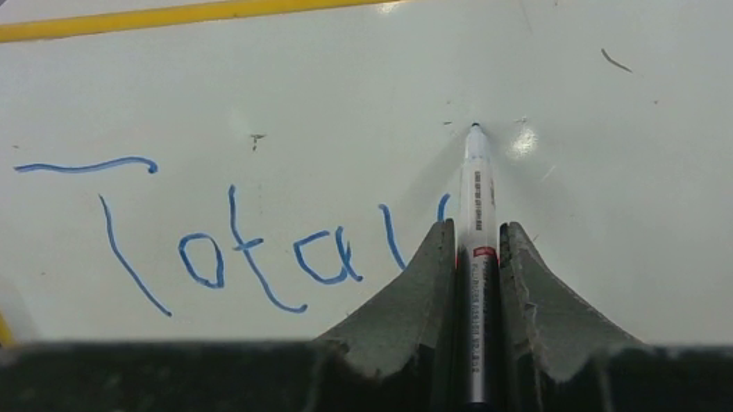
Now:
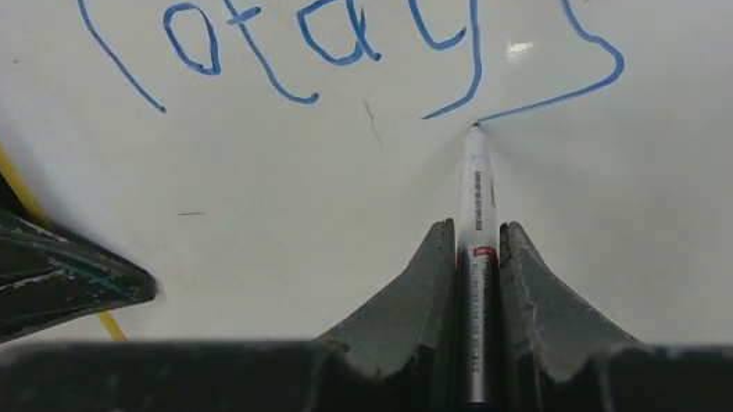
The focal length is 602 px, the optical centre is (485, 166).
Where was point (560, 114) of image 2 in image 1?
hidden
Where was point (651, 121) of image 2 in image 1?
hidden
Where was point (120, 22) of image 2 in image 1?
[143, 249]
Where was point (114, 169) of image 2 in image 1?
hidden
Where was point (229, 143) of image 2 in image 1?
hidden
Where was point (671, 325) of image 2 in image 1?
out of view
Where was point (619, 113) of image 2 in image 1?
hidden
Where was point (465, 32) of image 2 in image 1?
hidden
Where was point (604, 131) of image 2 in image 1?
hidden
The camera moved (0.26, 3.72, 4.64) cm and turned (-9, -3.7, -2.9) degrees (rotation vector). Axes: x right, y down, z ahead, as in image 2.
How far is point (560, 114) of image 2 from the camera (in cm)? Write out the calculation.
In image 1: hidden, so can't triangulate
Estimated depth ≈ 21.0 cm
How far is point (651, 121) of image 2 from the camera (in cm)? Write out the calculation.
In image 1: hidden, so can't triangulate
Estimated depth ≈ 20.9 cm
